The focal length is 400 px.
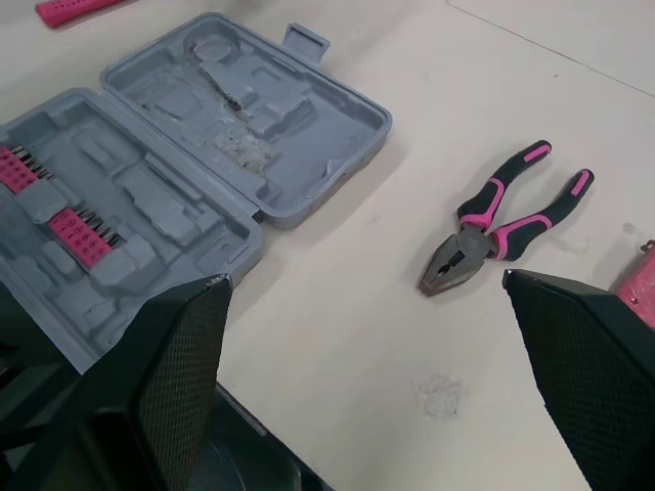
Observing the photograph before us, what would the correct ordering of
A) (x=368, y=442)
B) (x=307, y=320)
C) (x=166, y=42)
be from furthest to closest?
1. (x=166, y=42)
2. (x=307, y=320)
3. (x=368, y=442)

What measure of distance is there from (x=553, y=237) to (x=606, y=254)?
0.116 ft

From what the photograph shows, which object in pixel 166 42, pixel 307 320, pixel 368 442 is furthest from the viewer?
pixel 166 42

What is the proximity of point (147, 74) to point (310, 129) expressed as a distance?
15.2cm

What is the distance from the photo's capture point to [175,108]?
310mm

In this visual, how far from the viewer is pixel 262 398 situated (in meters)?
0.21

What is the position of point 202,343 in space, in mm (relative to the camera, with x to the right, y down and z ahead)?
(-26, 20, 80)

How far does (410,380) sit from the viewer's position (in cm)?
22.0

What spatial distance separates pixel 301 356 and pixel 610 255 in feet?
0.70

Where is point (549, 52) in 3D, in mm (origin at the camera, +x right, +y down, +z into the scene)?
(209, -183, 378)

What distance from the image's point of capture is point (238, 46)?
13.64 inches

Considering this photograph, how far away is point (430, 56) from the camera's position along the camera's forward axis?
0.37m

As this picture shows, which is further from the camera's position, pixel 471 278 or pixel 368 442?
pixel 471 278

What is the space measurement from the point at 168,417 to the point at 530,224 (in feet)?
0.81

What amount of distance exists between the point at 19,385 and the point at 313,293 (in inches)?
37.29

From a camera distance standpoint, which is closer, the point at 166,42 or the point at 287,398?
the point at 287,398

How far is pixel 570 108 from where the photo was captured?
0.34 metres

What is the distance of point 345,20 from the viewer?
396 mm

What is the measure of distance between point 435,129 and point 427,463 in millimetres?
237

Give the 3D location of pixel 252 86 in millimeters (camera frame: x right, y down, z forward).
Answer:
(-63, -128, 322)

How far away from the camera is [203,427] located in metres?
0.08

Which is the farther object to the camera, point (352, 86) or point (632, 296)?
point (352, 86)

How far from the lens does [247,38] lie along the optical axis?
34.1cm
